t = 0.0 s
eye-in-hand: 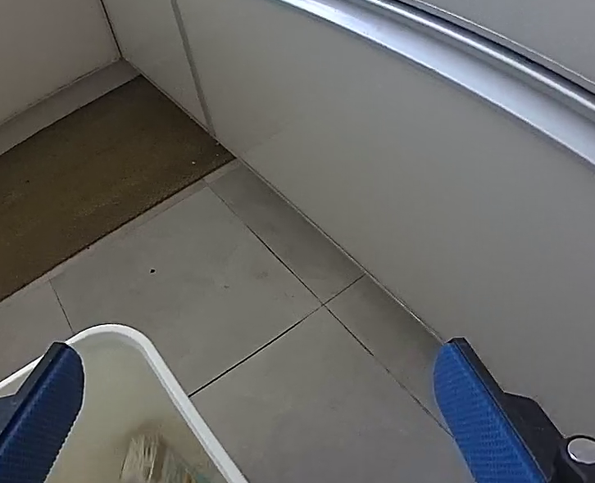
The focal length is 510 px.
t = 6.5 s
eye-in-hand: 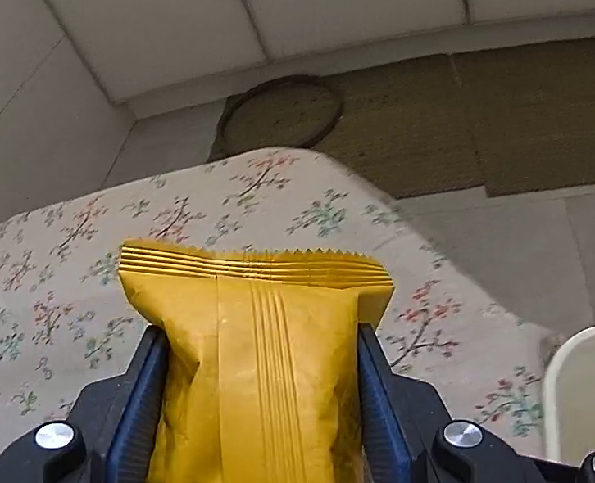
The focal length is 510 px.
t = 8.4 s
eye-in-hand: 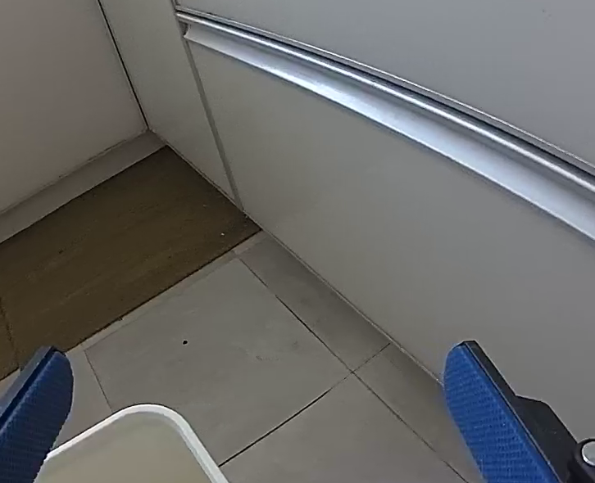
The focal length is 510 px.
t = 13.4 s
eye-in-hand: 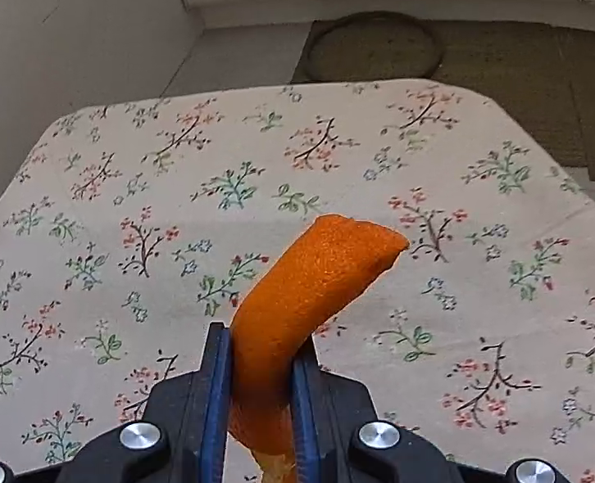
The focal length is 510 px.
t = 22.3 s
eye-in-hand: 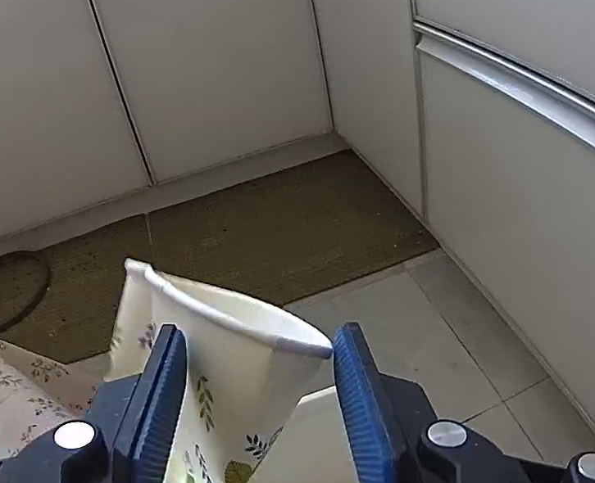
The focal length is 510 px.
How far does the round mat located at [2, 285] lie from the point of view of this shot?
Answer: 98.2 cm
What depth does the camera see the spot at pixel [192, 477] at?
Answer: 12.9 cm
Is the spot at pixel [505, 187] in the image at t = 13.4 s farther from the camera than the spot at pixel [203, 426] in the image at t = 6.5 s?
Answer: yes
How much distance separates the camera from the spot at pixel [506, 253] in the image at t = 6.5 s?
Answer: 65.0 cm
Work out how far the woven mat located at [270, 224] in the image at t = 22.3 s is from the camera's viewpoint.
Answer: 100.3 cm
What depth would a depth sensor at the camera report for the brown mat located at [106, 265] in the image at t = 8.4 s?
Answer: 87.7 cm
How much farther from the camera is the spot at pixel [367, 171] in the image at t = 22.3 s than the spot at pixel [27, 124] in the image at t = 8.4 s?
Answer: 22.6 cm
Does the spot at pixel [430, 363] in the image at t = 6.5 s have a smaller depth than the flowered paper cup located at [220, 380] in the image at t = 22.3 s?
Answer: no
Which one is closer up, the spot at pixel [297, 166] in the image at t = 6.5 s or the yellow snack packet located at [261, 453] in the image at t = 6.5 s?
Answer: the yellow snack packet located at [261, 453] in the image at t = 6.5 s
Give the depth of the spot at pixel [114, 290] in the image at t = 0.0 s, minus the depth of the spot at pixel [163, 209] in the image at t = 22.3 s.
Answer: -40.8 cm
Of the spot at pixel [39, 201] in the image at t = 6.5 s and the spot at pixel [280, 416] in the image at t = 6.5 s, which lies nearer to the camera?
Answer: the spot at pixel [280, 416] in the image at t = 6.5 s
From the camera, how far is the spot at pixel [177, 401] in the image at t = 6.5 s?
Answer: 9.9 cm
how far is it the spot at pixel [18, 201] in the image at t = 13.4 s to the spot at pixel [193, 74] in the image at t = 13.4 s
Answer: 63.2 cm
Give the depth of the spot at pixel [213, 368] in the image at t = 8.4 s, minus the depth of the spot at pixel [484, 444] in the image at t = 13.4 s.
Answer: 44.5 cm
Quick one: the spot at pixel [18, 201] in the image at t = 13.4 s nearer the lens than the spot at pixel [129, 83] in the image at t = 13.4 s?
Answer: yes
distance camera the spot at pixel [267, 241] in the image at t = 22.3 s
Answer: 96.3 cm
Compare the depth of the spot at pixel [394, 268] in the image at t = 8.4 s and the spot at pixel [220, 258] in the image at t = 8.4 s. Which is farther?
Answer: the spot at pixel [220, 258] in the image at t = 8.4 s
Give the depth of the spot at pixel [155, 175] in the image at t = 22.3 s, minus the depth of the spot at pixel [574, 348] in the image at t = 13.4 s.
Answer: 76.0 cm
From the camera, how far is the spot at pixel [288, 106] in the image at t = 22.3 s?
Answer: 102.9 cm
